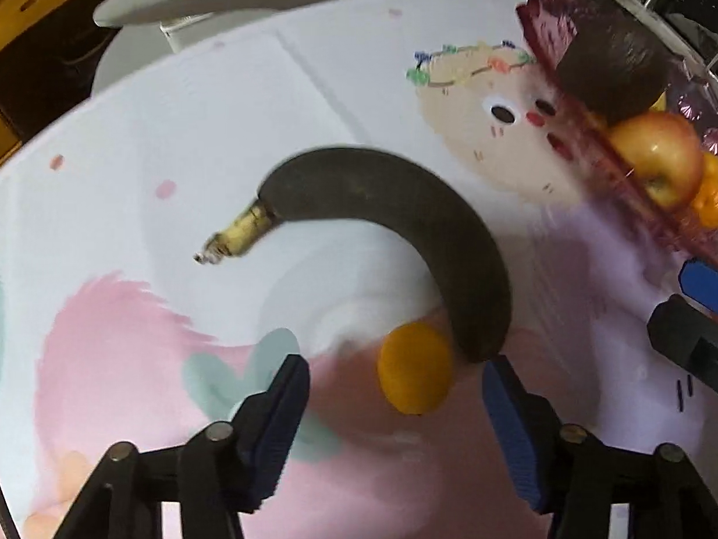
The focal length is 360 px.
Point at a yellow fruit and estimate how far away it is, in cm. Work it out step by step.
Pixel: (414, 360)
Edges: (414, 322), (414, 414)
Span in pixels = 414 - 322 = 92 px
Real span ≈ 3.6 cm
Distance from the camera = focal length × real span / span in pixels = 360 × 3.6 / 92 = 14.1 cm
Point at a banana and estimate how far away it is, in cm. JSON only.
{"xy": [323, 183], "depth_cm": 15.0}
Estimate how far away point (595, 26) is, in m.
0.13
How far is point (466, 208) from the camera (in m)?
0.16
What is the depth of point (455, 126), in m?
0.21
